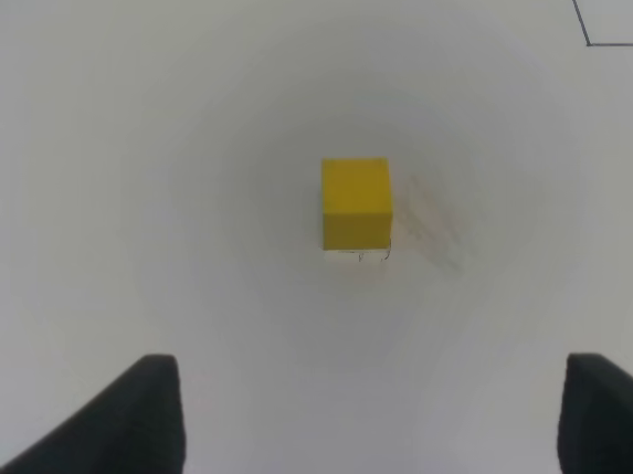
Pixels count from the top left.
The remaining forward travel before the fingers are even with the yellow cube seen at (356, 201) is 23.7 centimetres.
